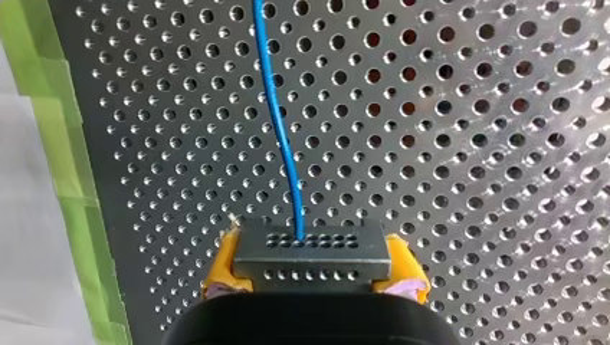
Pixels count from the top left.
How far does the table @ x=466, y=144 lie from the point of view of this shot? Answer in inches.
10.1 in
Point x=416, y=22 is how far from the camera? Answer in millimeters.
239 mm
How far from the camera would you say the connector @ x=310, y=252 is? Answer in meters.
0.111 m
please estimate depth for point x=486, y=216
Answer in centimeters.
27.2 cm
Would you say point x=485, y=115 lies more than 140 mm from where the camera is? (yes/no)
yes
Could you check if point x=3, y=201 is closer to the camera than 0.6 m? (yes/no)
yes
